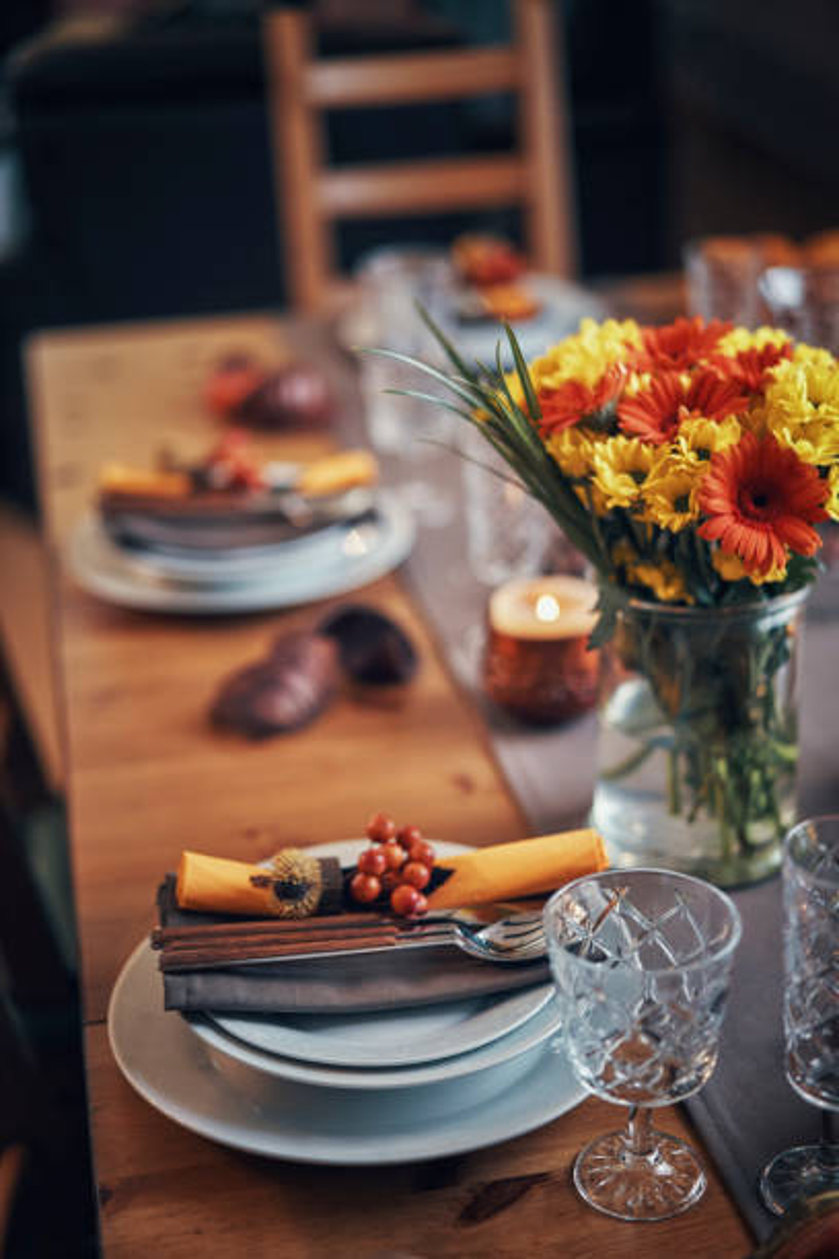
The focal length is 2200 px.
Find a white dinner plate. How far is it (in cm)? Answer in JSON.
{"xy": [321, 1109], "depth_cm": 120.8}
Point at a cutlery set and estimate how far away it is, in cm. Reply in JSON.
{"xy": [346, 941], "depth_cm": 126.1}
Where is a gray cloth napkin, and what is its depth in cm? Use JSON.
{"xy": [336, 978], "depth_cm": 125.4}
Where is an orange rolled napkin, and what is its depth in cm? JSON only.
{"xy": [323, 879], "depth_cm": 131.3}
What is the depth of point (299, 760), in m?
1.62
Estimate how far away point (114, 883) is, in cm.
146.1
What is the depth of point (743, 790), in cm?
139.3
